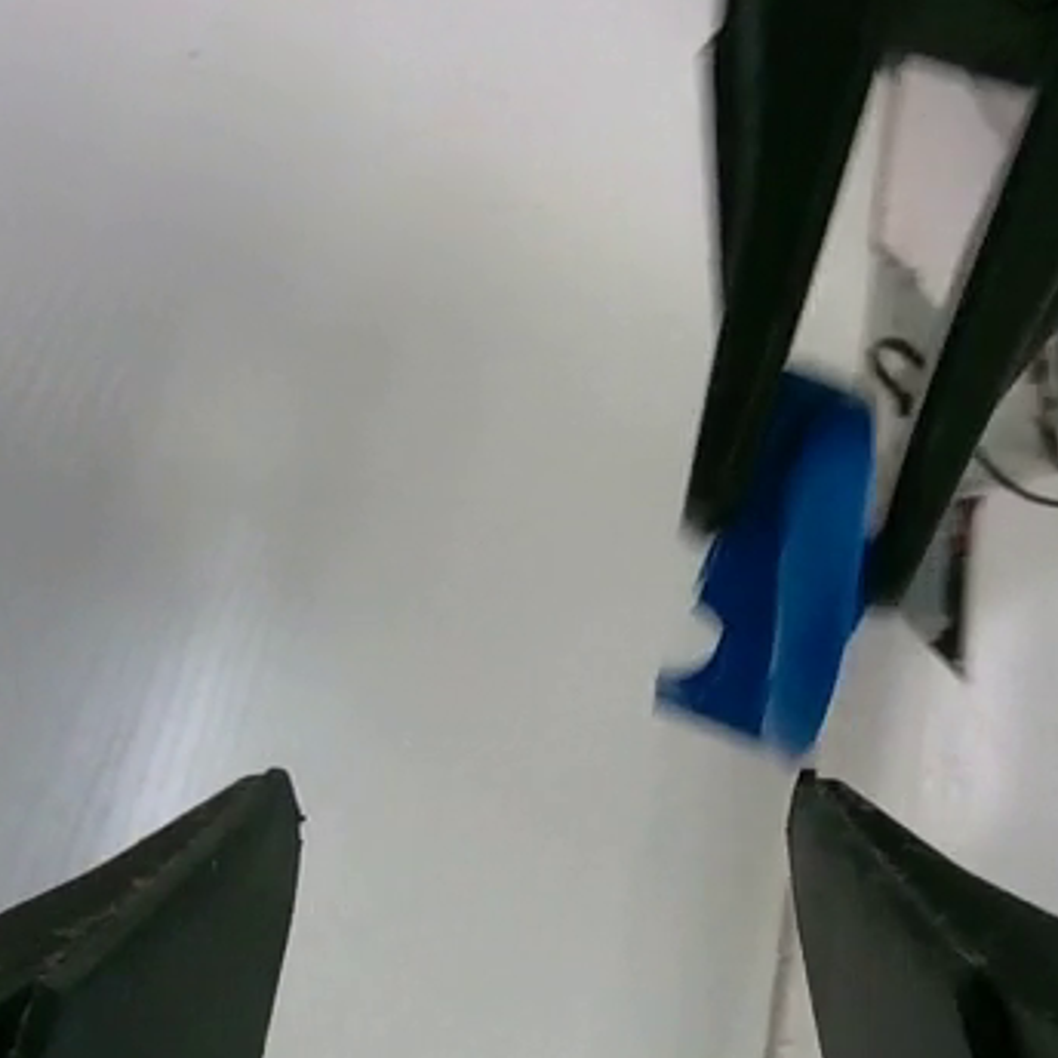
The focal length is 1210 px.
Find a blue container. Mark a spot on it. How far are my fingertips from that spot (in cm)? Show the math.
Where the fingertips would meet: pixel (538, 807), depth ≈ 14.9 cm
Blue container: pixel (798, 561), depth ≈ 13.6 cm
Ahead = object depth - fingertip depth = 13.6 - 14.9 = -1.3 cm
Right of the fingertips ≈ 3.0 cm
Down from the fingertips ≈ -2.9 cm
Total distance = √(ahead² + right² + down²) = √((-1.3)² + 3.0² + (-2.9)²) = 4.4 cm
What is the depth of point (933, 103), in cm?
73.4
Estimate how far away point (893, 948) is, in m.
0.103
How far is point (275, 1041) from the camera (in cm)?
31.1
